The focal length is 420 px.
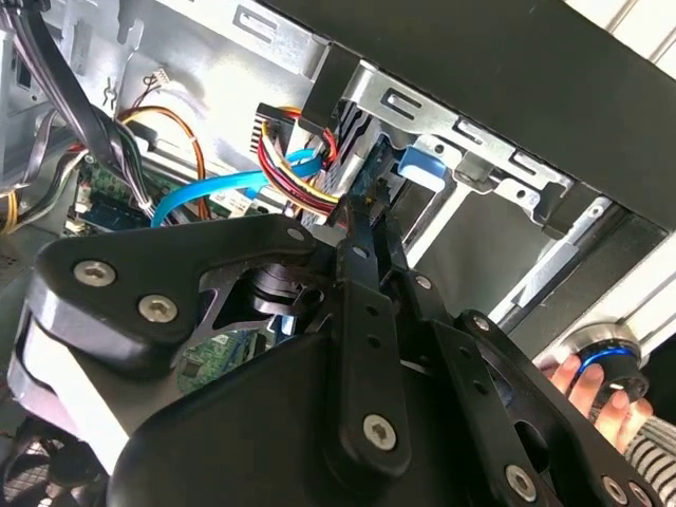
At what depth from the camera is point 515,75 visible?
11.6cm

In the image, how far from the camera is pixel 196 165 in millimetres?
309

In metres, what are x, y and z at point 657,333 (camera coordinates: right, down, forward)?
(0.314, 0.080, 0.405)

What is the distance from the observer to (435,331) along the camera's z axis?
0.099 meters

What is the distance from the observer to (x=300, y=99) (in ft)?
0.946

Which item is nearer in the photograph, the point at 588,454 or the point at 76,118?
the point at 588,454

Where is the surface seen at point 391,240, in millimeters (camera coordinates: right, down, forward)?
(19, -4, 142)

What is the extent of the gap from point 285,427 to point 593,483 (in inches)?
2.31

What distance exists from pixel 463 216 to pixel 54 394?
0.812 ft

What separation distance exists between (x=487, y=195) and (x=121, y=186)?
0.256 meters

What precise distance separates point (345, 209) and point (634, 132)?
9.1 cm

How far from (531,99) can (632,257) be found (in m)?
0.073

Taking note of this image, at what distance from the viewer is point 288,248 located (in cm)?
10.8

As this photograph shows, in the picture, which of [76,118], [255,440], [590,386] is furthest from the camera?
[590,386]

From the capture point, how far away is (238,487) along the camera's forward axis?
0.177 feet

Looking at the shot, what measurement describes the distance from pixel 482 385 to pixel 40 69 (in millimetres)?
188

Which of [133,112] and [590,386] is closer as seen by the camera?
[133,112]

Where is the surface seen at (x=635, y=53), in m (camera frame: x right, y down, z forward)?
(0.082, -0.054, 0.113)

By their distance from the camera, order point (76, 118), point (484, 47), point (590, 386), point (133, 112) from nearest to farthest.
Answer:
point (484, 47) → point (76, 118) → point (133, 112) → point (590, 386)

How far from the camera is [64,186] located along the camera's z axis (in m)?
0.312

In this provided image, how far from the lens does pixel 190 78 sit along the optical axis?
28.1 cm

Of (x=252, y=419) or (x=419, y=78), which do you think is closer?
(x=252, y=419)

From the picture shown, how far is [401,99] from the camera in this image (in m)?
0.125
